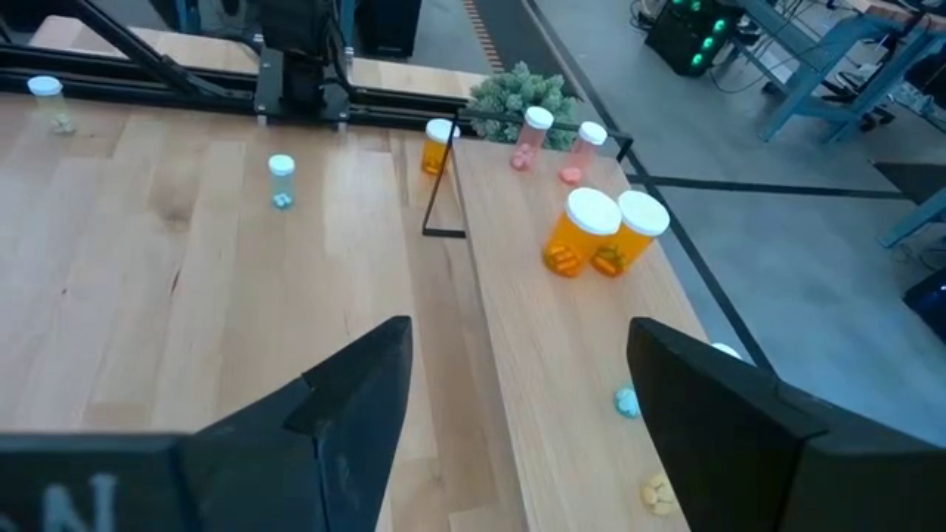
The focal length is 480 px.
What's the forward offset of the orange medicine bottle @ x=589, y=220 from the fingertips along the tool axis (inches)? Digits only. 10.4
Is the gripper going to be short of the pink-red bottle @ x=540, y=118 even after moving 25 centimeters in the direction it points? yes
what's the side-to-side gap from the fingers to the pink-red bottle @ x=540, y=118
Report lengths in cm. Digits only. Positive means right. 5.4
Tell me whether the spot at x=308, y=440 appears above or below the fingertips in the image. below
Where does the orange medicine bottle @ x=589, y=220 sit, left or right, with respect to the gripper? right
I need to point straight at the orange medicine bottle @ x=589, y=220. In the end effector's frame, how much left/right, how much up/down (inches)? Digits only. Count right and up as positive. [3.1, -1.7]
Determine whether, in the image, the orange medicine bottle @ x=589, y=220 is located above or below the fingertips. above
